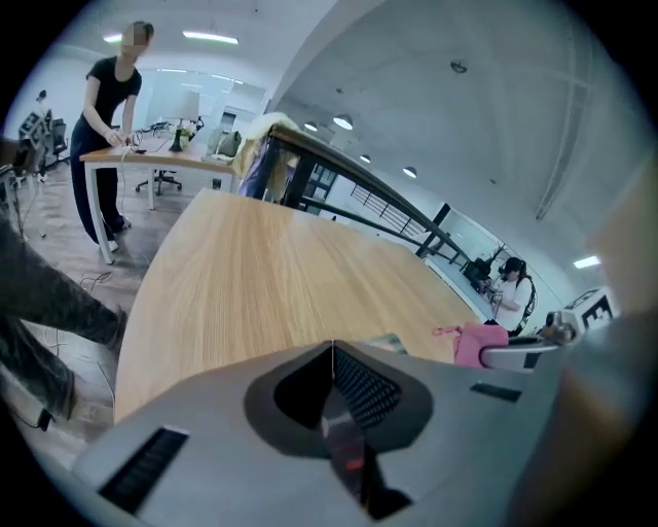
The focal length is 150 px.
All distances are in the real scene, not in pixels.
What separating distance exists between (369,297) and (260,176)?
1.917 ft

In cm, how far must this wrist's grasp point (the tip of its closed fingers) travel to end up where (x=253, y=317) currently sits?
12.2

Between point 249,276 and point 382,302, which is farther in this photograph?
point 382,302

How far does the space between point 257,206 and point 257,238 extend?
0.191 m

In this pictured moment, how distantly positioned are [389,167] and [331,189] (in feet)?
8.378

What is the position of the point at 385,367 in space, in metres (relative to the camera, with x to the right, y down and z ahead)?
(0.026, 0.049, 0.062)

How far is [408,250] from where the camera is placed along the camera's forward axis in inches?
38.01

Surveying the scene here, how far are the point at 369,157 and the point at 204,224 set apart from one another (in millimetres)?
7022

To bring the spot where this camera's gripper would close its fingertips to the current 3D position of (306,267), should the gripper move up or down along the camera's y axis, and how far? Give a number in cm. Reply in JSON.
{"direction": "up", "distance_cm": 4.7}

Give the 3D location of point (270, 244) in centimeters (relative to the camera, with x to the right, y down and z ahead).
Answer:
(-12.3, -4.2, 31.5)

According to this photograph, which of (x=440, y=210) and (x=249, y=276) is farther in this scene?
(x=440, y=210)

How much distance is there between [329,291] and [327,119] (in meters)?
6.863

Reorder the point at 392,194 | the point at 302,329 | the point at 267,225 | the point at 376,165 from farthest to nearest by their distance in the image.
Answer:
the point at 376,165 > the point at 392,194 > the point at 267,225 > the point at 302,329

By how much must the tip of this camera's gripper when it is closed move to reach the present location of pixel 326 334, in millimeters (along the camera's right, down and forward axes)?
(-11, 46, 97)

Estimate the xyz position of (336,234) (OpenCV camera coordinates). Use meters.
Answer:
(0.029, -0.108, 0.550)

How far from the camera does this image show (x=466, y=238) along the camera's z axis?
13.992 ft

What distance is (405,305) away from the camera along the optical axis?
375 millimetres

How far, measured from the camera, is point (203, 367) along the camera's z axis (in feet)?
0.345

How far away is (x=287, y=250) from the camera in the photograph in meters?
0.324

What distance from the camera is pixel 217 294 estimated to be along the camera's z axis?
172 mm

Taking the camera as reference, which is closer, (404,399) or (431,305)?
(404,399)

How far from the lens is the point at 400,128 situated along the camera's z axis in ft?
10.993

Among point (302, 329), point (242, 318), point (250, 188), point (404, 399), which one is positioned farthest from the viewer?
point (250, 188)

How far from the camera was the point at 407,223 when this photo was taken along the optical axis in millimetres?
5528

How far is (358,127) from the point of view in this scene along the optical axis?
429.2 centimetres

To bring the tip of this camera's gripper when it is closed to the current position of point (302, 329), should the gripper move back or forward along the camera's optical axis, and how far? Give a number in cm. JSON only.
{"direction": "forward", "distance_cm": 8.6}

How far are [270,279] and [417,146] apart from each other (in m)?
5.625
